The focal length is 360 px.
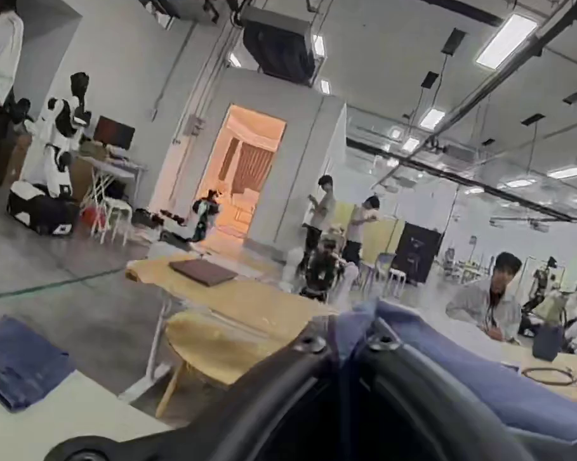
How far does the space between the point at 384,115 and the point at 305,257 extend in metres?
7.69

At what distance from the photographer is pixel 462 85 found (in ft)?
25.28

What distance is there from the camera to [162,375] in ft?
6.37

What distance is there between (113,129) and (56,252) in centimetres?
248.5

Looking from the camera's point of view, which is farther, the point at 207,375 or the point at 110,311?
the point at 110,311

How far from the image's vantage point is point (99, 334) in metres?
2.04

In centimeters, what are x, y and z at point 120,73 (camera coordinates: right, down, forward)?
(-262.0, -222.1, 477.1)

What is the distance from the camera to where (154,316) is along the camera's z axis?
2.63m

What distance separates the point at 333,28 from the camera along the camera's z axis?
24.440 ft

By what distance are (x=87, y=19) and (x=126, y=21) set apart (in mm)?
776

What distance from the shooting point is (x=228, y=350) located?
5.394ft

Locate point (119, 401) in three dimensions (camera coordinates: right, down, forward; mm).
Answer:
(-440, 452, 826)

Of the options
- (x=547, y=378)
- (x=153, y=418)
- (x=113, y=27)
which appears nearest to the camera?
(x=153, y=418)

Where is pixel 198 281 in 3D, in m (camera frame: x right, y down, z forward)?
(-0.378, 0.221, 1.513)

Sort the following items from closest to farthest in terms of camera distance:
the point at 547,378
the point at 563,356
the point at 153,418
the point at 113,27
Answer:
the point at 153,418 < the point at 547,378 < the point at 563,356 < the point at 113,27

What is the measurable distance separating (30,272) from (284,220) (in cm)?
439.7

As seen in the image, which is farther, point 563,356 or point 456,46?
point 456,46

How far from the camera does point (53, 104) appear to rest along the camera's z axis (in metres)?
2.78

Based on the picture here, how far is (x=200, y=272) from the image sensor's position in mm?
1617

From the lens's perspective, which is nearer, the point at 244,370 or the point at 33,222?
the point at 244,370

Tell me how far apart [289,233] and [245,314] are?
4856 millimetres

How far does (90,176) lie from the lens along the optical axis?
4159 millimetres

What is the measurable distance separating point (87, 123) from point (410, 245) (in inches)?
268.45
